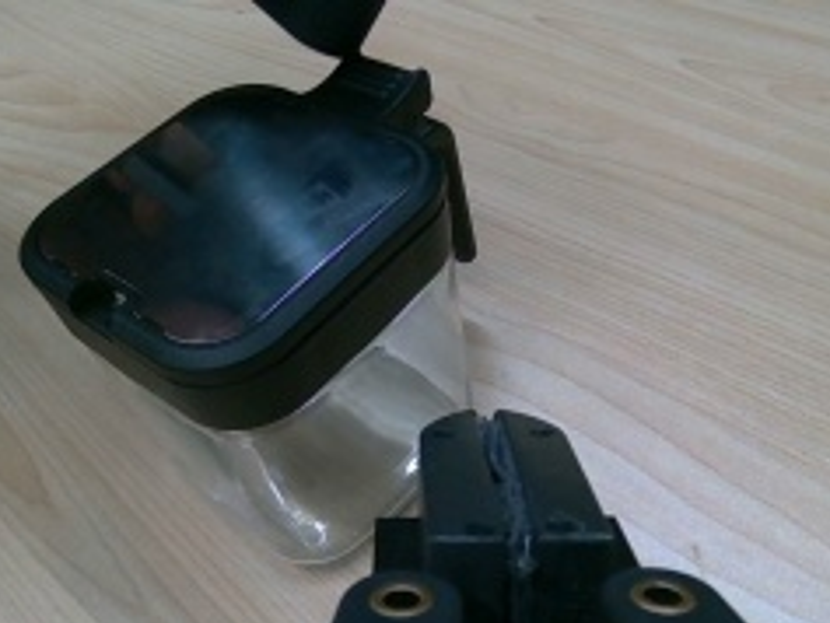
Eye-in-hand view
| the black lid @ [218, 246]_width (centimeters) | 7.3 |
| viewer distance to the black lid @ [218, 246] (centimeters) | 14.7 |
